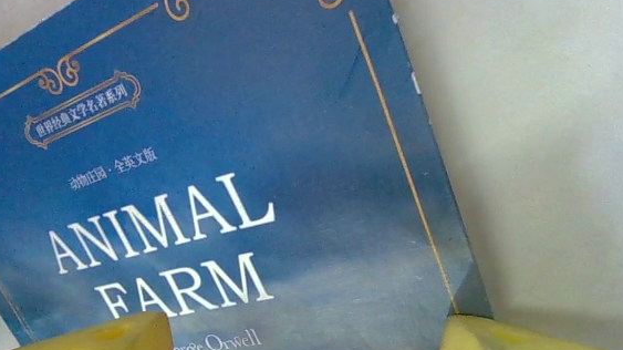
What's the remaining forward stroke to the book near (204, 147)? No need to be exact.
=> 2 cm
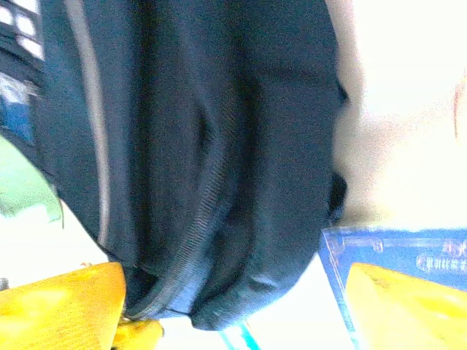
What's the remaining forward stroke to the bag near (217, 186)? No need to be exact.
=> 4 cm
